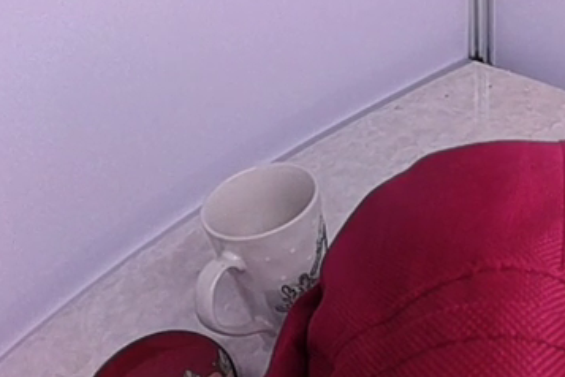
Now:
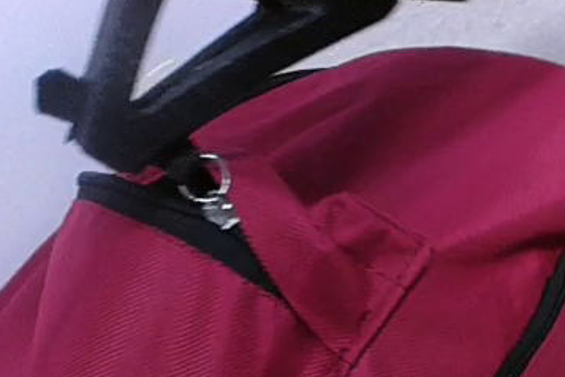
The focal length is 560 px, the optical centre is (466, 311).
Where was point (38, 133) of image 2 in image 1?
[57, 188]
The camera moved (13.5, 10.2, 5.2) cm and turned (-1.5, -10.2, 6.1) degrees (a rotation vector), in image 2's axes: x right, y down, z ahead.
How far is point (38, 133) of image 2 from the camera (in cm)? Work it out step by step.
In image 1: (57, 188)
Lens distortion: too large to triangulate
Depth ≈ 48.4 cm
